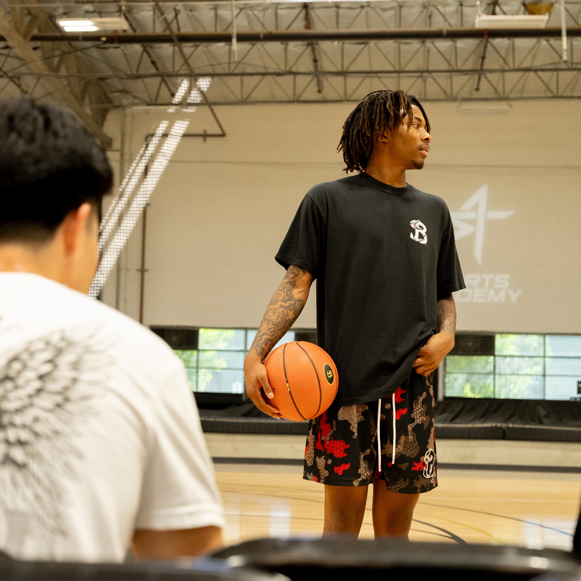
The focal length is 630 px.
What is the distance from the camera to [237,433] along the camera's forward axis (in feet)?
28.4

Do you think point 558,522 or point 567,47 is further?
point 567,47

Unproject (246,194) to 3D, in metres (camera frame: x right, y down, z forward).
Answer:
(-0.74, -1.60, 10.47)

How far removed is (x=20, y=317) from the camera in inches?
26.9

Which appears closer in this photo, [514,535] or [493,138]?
[514,535]

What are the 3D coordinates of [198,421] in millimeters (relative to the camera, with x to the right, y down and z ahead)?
(-103, 146, 697)

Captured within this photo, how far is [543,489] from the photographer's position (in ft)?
20.2

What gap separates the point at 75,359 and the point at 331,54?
396 inches

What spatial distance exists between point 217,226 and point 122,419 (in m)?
9.94

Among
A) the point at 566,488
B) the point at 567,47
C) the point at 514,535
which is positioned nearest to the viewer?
the point at 514,535

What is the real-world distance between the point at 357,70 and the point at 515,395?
5737mm

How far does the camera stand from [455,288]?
7.11 feet

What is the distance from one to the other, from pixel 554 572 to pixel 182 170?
34.5ft

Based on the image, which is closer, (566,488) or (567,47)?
(566,488)

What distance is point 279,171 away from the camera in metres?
10.5

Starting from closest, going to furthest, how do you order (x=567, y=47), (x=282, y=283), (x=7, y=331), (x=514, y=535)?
(x=7, y=331) < (x=282, y=283) < (x=514, y=535) < (x=567, y=47)

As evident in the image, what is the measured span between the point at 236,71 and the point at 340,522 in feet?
31.0

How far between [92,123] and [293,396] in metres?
9.44

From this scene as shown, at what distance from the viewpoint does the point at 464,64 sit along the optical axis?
33.2 ft

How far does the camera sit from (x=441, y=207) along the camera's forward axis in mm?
2111

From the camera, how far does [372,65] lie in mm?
10203

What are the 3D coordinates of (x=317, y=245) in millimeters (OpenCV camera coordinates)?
(86, -144, 2002)

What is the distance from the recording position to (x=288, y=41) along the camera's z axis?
9.36m
